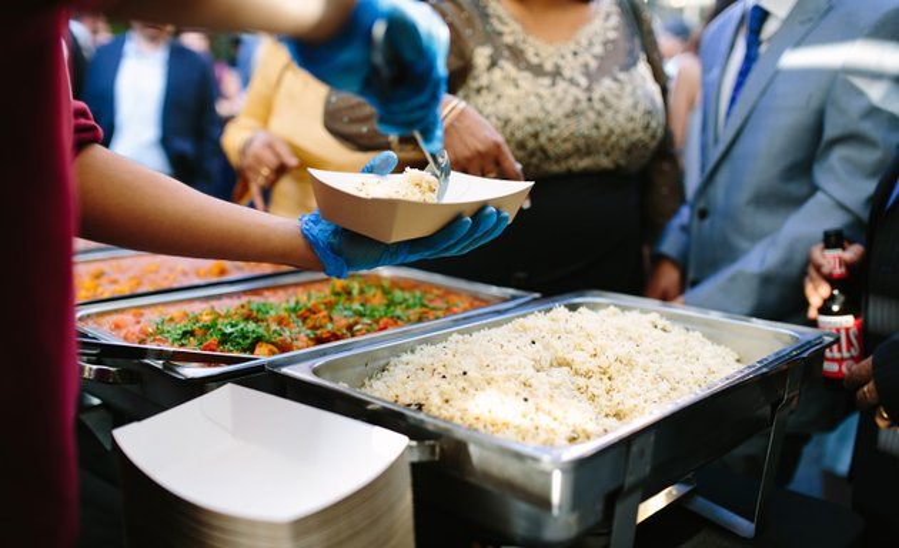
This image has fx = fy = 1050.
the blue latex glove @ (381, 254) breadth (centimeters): 12
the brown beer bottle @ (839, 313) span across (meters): 0.05
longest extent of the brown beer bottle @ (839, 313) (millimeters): 192
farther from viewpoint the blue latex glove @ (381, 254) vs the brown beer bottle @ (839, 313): brown beer bottle
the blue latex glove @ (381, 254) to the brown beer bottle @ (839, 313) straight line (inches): 25
